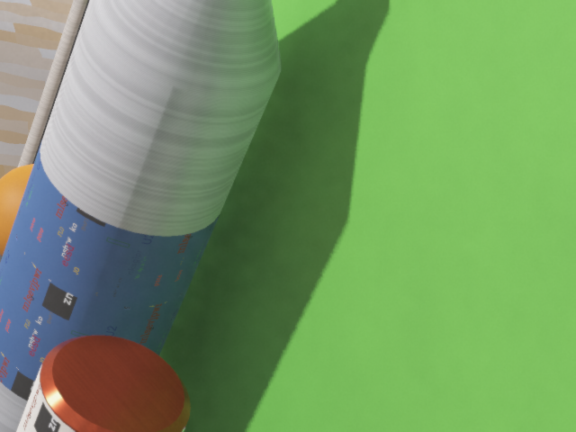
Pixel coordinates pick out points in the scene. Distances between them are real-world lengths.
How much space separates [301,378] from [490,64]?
18.9cm

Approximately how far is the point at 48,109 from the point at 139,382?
1.342 metres

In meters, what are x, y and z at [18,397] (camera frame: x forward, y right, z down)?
(0.787, -0.128, 0.086)

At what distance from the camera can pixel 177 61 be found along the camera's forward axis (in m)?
0.679

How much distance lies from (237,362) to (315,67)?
0.505 feet

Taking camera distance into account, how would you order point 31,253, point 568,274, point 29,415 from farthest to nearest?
1. point 31,253
2. point 29,415
3. point 568,274

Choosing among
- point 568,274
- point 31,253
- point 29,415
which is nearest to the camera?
point 568,274

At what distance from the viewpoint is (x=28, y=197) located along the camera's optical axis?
2.469 feet

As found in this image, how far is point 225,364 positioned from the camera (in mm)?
807

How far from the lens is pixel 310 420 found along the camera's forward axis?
2.441ft

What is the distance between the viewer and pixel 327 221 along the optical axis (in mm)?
732

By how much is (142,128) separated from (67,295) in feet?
0.324

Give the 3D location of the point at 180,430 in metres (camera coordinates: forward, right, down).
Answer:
(0.691, -0.045, 0.090)

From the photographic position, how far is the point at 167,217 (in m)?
0.723

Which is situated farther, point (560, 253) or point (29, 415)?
point (29, 415)

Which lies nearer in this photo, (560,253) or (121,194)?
(560,253)

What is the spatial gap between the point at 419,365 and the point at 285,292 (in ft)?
0.344

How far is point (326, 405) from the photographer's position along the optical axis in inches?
28.88

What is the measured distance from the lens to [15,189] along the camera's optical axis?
2.935 feet

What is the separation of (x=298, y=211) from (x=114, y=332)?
0.334 ft

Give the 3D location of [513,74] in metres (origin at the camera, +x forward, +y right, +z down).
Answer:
(0.625, 0.085, -0.054)

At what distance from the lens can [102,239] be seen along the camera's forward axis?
0.728 meters
